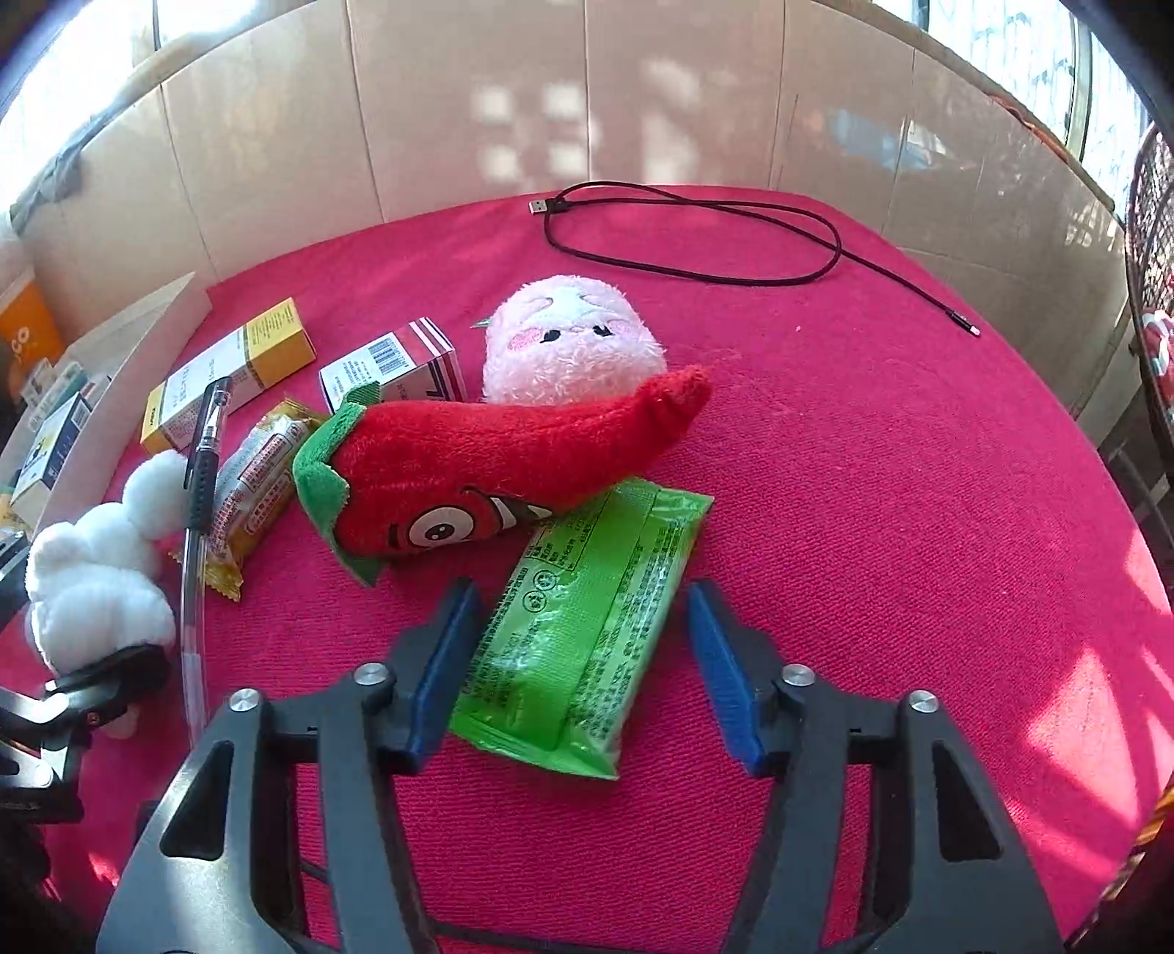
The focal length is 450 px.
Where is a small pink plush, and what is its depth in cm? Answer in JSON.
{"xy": [564, 339], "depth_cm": 13.7}
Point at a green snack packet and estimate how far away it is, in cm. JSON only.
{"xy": [560, 660], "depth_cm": 10.2}
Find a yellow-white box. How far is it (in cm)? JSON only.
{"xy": [266, 349], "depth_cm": 18.6}
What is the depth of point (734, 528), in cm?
14.0
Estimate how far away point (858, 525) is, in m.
0.14
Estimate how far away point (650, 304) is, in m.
0.22
